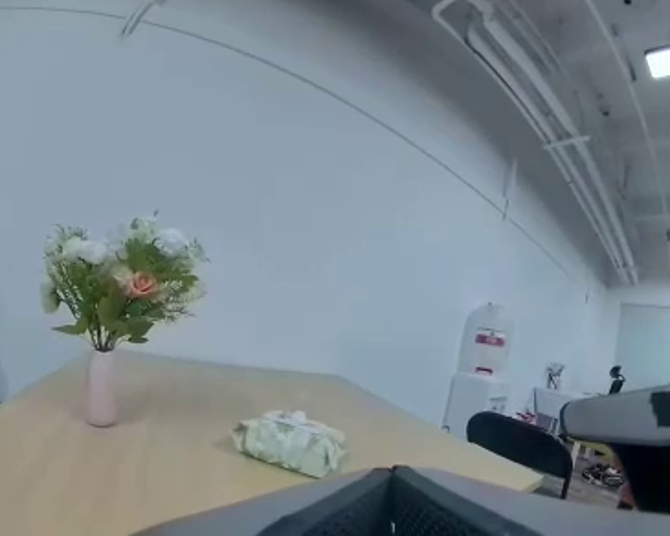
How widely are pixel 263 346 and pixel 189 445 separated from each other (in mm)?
749

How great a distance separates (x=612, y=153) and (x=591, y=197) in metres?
1.19

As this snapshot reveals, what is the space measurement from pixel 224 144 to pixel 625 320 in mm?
5593

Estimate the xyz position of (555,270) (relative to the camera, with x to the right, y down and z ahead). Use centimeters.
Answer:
(227.5, -8.6, 237.2)

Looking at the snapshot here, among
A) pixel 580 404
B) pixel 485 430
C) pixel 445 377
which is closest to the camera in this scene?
pixel 580 404

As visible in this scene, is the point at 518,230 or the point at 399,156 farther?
the point at 518,230

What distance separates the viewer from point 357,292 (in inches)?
53.12

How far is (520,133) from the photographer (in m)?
2.30

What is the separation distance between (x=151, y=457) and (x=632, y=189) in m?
5.12

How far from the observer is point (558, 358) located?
234.6 cm

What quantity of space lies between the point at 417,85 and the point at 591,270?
11.741 ft

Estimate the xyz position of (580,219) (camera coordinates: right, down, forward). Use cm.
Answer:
(320.5, -85.5, 290.2)

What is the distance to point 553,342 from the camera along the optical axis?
228.9cm

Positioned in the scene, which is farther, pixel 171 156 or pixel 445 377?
pixel 445 377

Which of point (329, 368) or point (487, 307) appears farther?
point (487, 307)

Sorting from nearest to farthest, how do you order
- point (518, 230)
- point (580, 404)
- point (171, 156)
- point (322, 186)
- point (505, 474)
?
1. point (580, 404)
2. point (505, 474)
3. point (171, 156)
4. point (322, 186)
5. point (518, 230)

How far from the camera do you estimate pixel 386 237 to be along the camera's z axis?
1462 millimetres

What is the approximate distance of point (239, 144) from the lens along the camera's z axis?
1192 millimetres

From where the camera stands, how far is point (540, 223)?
7.507ft

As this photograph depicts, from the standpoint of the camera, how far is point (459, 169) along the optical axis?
5.909ft

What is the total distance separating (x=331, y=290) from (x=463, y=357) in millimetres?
1010

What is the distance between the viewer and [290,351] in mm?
1169

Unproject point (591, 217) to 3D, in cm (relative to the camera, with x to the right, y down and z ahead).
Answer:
(271.3, -72.9, 229.2)
